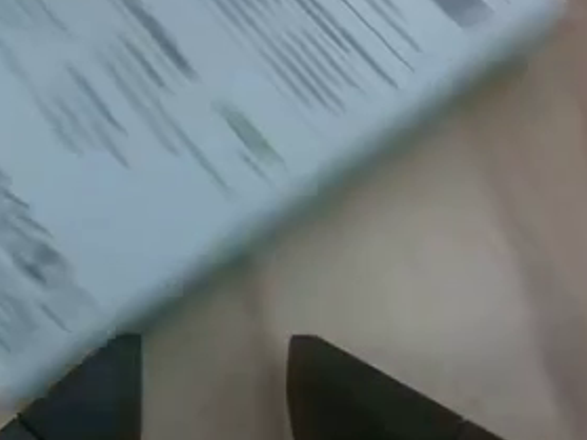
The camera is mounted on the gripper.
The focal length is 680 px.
Prompt: I want to know how far the spot at pixel (478, 188) is from the camera.
Response: around 0.132 metres

Prompt: How far away does the spot at pixel (26, 365) sit from the point where this was shot?
Response: around 0.110 metres

Prompt: Is it more than 0.2 metres from the camera to the spot at pixel (411, 260)? Answer yes or no.
Response: no

Prompt: What's the spatial distance between the spot at pixel (468, 276) and the spot at pixel (26, 365)?
Response: around 0.078 metres

Prompt: Depth estimate for the spot at pixel (522, 403), please.
Response: around 0.122 metres

